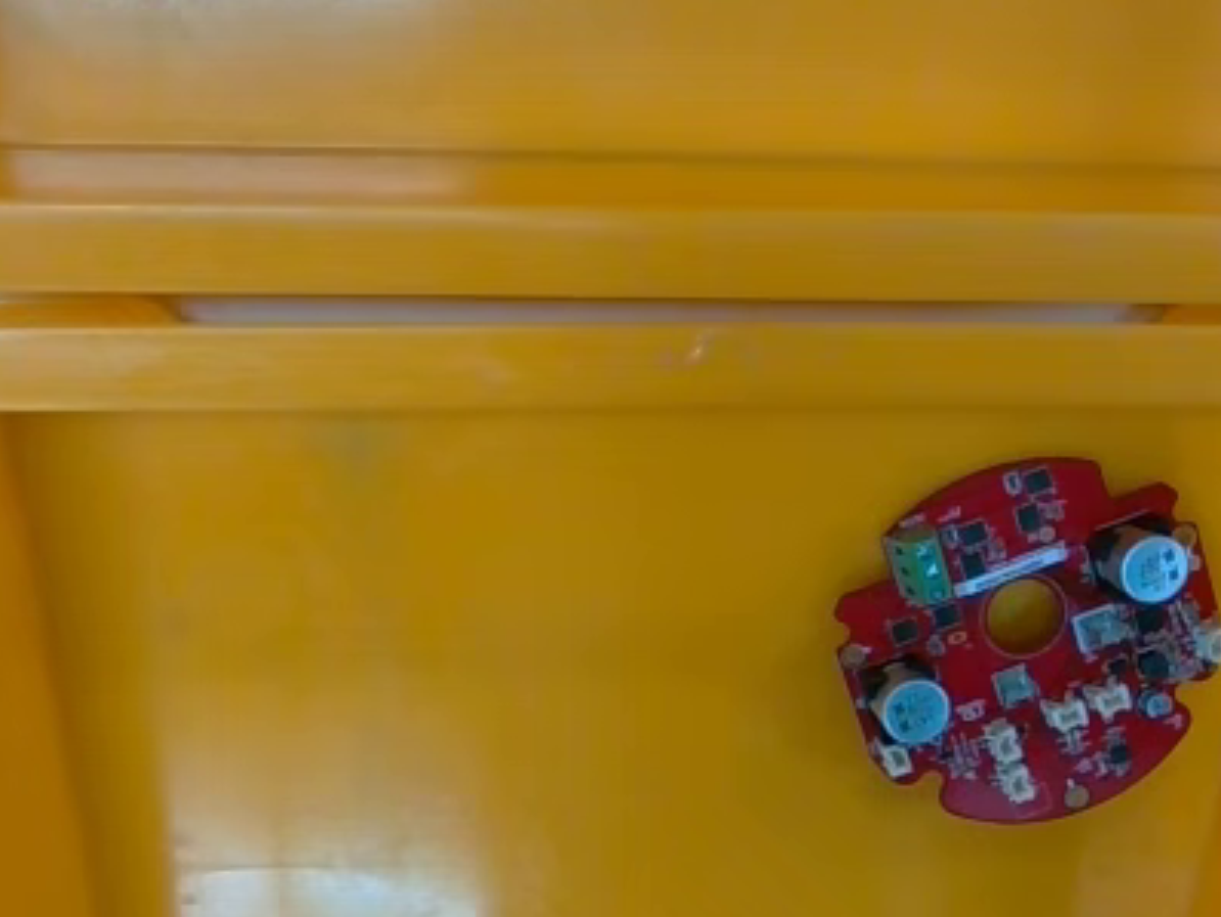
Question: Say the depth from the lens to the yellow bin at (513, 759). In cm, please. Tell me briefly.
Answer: About 30.7 cm.

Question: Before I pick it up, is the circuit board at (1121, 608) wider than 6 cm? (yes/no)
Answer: yes

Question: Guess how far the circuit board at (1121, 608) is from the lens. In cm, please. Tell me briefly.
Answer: About 29.1 cm.

